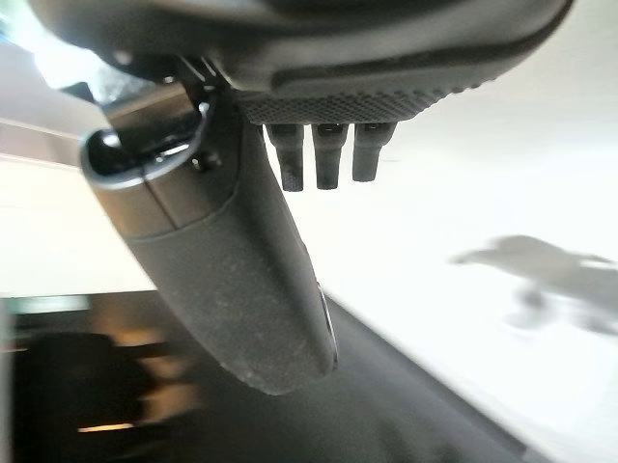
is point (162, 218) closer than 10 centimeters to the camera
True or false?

True

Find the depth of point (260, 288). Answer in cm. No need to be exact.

7

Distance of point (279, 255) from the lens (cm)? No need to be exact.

7

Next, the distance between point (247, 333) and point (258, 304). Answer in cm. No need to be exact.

1

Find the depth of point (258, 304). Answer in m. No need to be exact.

0.07

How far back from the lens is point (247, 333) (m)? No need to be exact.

0.08

